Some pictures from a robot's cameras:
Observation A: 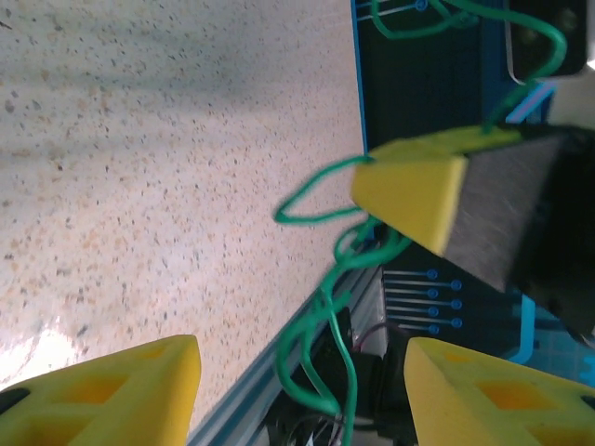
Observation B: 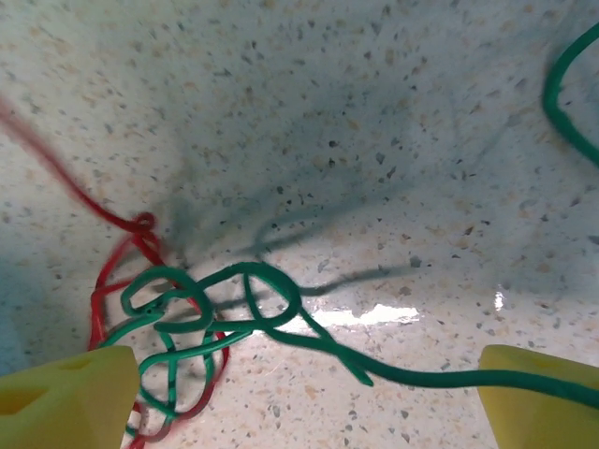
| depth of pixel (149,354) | 0.14 m |
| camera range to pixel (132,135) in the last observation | 0.12 m |
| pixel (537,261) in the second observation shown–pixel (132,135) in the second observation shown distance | 0.13 m |
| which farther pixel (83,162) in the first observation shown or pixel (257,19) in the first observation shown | pixel (257,19) in the first observation shown |
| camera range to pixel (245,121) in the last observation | 0.11 m |
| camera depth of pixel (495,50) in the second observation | 0.09 m |
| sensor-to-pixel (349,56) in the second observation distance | 0.10 m |
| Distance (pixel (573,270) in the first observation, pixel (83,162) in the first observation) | 0.20 m |
